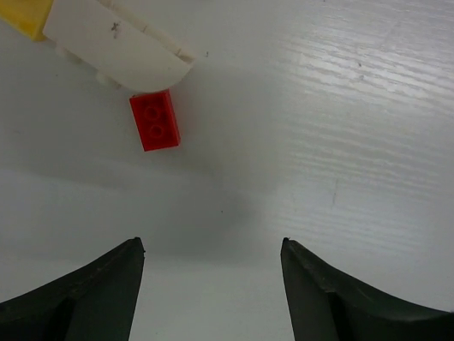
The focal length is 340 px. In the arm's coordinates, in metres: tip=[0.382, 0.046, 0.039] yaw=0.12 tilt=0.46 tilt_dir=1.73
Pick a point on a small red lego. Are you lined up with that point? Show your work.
Small red lego: pixel (152, 109)
Spot straight below the gripper: (213, 216)
Error right in the picture ≈ -0.025 m
Error up in the picture ≈ 0.056 m
Picture right, in the arm's axes = (cos(yaw), sin(yaw)) = (cos(0.12), sin(0.12)) = (0.993, 0.120)
Picture up, in the arm's axes = (-sin(yaw), cos(yaw)) = (-0.120, 0.993)
Move = error right · picture right + error up · picture up = -0.025 · (0.993, 0.120) + 0.056 · (-0.120, 0.993) = (-0.032, 0.053) m
New position = tip + move = (0.382, 0.046) + (-0.032, 0.053) = (0.350, 0.099) m
Length of the move = √((-0.032)² + 0.053²) = 0.062 m
Lined up (within 0.02 m)? 0.062 ≥ 0.02, so no
